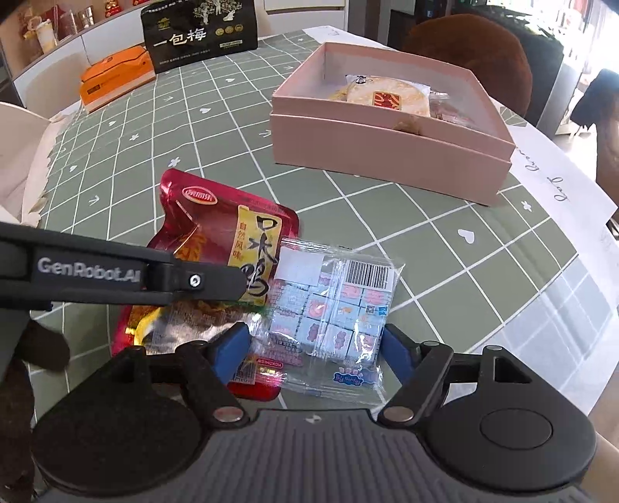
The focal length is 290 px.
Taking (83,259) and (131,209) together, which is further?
(131,209)

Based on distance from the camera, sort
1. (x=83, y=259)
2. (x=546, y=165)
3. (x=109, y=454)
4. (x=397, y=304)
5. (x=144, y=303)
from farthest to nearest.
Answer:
1. (x=546, y=165)
2. (x=397, y=304)
3. (x=144, y=303)
4. (x=83, y=259)
5. (x=109, y=454)

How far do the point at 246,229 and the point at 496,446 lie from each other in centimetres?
15.0

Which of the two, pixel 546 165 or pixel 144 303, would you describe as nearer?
pixel 144 303

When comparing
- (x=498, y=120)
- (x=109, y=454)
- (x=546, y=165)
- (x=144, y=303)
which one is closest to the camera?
(x=109, y=454)

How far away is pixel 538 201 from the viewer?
23.3 centimetres

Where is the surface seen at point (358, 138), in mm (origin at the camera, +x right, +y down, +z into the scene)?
(35, -96, 208)

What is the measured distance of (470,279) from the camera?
0.604 feet

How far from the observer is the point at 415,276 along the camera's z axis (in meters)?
0.186

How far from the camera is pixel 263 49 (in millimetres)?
472

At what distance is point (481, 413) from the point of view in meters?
0.052

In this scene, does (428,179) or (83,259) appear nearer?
(83,259)

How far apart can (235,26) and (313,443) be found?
663mm

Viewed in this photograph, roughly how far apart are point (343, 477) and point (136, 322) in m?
0.137

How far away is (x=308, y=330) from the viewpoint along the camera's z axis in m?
0.132

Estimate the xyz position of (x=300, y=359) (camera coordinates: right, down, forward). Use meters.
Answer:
(-0.006, 0.046, 0.130)

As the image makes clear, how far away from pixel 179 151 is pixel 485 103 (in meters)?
0.329

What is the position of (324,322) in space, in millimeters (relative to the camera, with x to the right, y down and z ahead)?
(5, 28, 134)

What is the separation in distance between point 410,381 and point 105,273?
0.110 meters

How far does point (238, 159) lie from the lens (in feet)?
0.839

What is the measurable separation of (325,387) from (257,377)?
34 mm

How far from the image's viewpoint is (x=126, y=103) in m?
0.359

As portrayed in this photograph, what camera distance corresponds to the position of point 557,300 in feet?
0.564
